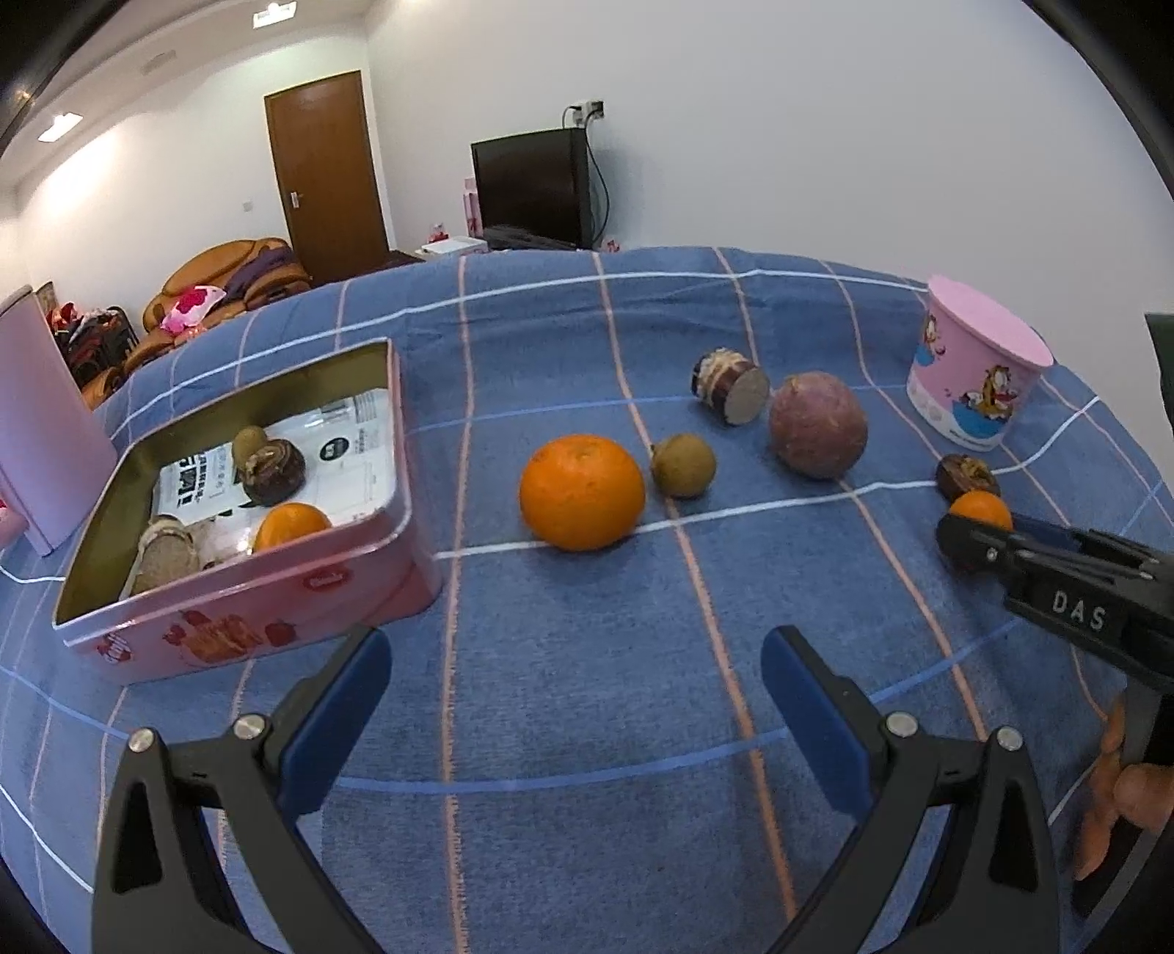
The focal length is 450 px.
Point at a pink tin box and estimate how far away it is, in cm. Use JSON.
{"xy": [368, 571], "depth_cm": 13.3}
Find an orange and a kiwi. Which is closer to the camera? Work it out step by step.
Orange: pixel (580, 492), depth ~ 15.4 cm
Kiwi: pixel (682, 461), depth ~ 17.4 cm
Depths: 15.4 < 17.4
Closer: orange
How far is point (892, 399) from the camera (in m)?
0.24
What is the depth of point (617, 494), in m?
0.16
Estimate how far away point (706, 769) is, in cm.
11.0
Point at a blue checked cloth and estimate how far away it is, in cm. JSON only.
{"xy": [577, 763], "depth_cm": 11.5}
